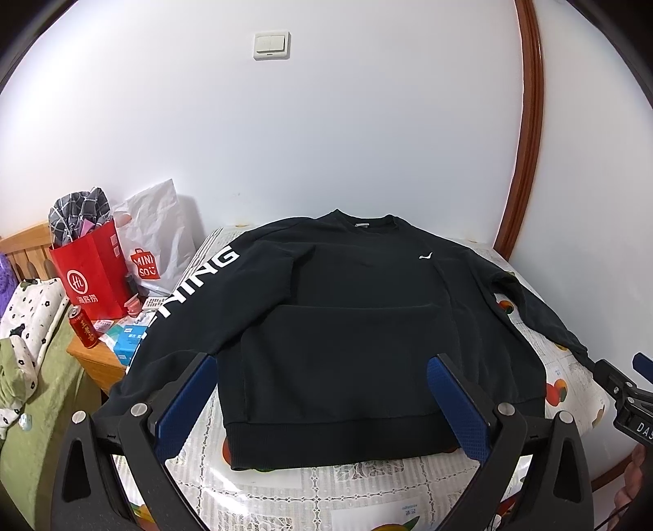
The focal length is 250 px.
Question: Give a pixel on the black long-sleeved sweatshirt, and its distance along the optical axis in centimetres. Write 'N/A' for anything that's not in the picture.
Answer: 359,327, 36.7 cm

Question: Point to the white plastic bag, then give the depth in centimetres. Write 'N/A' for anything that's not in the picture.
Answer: 155,253, 57.0 cm

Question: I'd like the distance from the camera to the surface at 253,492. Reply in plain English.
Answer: Measured from the camera, the surface at 253,492 is 18.5 cm away.

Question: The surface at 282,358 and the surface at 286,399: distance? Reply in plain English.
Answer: The vector from the surface at 282,358 to the surface at 286,399 has a length of 6.1 cm.

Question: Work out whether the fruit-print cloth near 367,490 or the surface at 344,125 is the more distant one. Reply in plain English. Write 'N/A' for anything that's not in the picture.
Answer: From the camera's viewpoint, the farther of the fruit-print cloth near 367,490 and the surface at 344,125 is the surface at 344,125.

